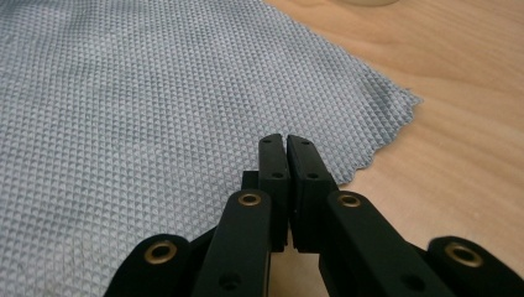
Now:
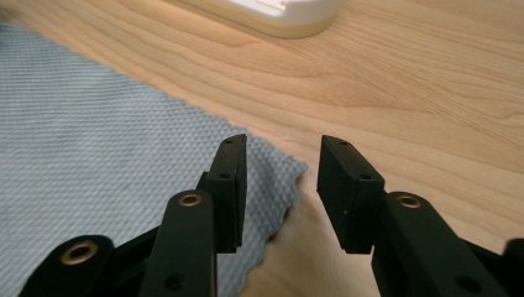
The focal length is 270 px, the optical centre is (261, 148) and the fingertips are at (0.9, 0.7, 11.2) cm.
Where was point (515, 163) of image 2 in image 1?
out of view
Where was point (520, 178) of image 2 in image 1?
out of view
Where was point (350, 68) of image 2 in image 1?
[421, 40]
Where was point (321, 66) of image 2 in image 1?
[393, 35]
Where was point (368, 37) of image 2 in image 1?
[441, 14]
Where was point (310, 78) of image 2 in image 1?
[381, 45]
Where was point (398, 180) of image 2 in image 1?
[468, 149]
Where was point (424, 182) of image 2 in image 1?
[494, 154]
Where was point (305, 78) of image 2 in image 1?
[376, 44]
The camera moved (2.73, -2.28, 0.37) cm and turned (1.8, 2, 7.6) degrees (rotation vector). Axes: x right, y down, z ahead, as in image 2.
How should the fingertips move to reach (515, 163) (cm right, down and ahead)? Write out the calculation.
In image 1: out of view, so can't triangulate
Depth by eye ≈ 12.6 cm
Right of the camera = (x - centre x) × depth / focal length = (515 - 261) × 12.6 / 270 = 11.9 cm
Down from the camera = (y - centre y) × depth / focal length = (163 - 148) × 12.6 / 270 = 0.7 cm
From the fingertips = (right, down, depth) - fingertips = (11.9, 0.7, 12.6) - (0.9, 0.7, 11.2) = (11.0, 0.0, 1.4) cm
Between the fingers? no
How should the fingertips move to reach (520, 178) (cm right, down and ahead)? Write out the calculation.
In image 1: out of view, so can't triangulate
Depth by eye ≈ 12.2 cm
Right of the camera = (x - centre x) × depth / focal length = (520 - 261) × 12.2 / 270 = 11.7 cm
Down from the camera = (y - centre y) × depth / focal length = (178 - 148) × 12.2 / 270 = 1.4 cm
From the fingertips = (right, down, depth) - fingertips = (11.7, 1.4, 12.2) - (0.9, 0.7, 11.2) = (10.8, 0.7, 1.0) cm
Between the fingers? no
